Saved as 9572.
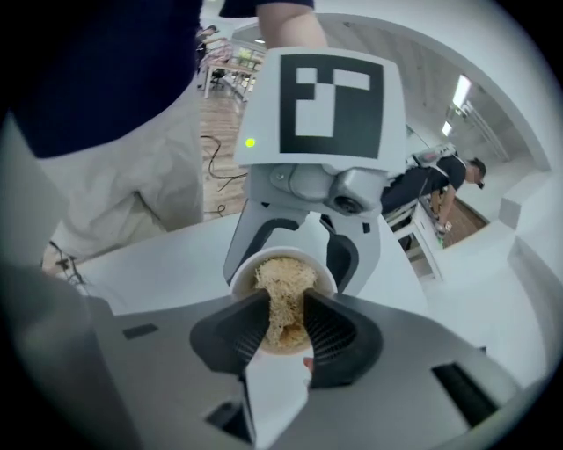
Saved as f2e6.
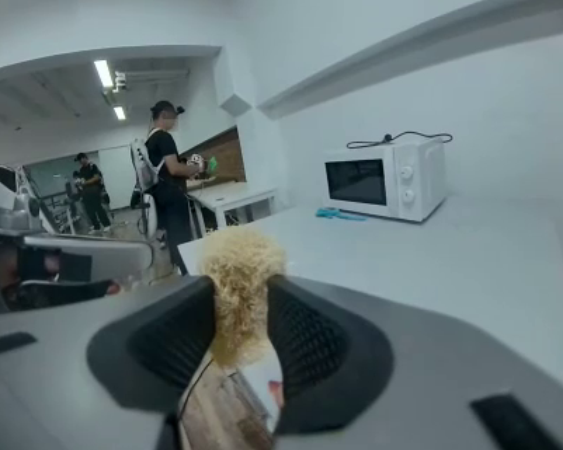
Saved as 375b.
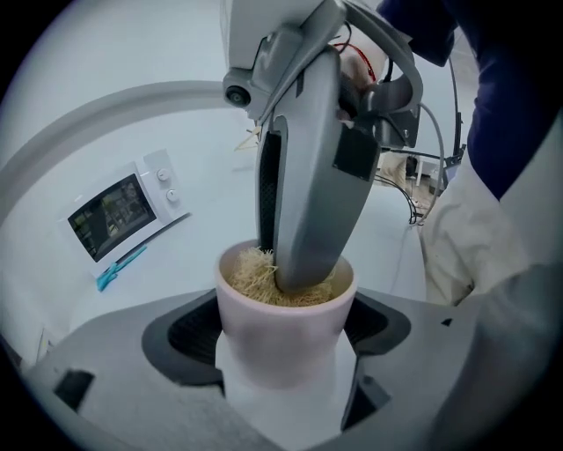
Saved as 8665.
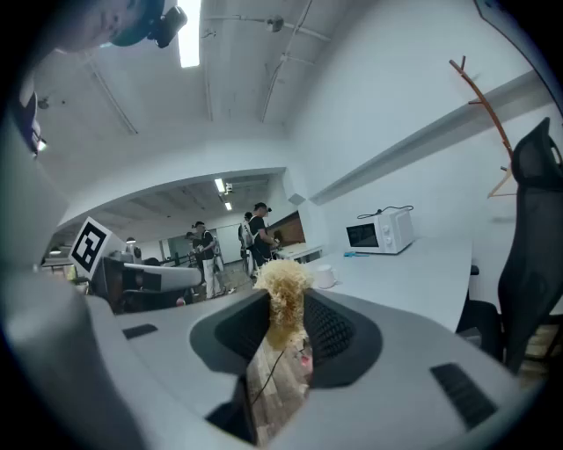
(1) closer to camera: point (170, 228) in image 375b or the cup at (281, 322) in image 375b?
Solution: The cup at (281, 322) in image 375b
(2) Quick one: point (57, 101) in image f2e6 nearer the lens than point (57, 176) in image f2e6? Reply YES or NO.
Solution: YES
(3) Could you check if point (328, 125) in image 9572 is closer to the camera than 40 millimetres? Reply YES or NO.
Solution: NO
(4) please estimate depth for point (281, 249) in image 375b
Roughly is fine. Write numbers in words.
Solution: Sixty-two millimetres
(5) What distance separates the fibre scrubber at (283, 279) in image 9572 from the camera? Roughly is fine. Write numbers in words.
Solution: Ninety-three millimetres
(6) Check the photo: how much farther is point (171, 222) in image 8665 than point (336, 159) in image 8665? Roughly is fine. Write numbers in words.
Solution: Three thousand two hundred twenty-seven millimetres
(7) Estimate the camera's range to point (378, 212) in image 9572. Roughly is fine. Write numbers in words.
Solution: Ninety-eight millimetres
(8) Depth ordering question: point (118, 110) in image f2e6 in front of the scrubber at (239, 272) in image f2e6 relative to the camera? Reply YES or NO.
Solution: NO
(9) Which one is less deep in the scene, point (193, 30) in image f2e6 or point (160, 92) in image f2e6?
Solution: Point (193, 30) in image f2e6
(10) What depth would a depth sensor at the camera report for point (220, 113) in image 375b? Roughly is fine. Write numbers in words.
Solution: Eight hundred two millimetres
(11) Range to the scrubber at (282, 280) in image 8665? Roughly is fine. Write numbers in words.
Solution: One hundred millimetres
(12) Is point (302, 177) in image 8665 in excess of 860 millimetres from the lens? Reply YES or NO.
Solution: YES
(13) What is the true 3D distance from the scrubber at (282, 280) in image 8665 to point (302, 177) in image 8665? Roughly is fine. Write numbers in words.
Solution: Two thousand one hundred twenty-one millimetres
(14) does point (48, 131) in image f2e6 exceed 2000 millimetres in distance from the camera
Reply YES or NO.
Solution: YES
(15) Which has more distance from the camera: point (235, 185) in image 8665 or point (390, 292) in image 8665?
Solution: Point (235, 185) in image 8665
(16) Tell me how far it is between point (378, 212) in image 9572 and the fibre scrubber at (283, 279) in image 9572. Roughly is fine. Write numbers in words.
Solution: Ninety-three millimetres
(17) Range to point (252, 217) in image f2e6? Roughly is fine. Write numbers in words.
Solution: Two thousand two hundred sixty-two millimetres
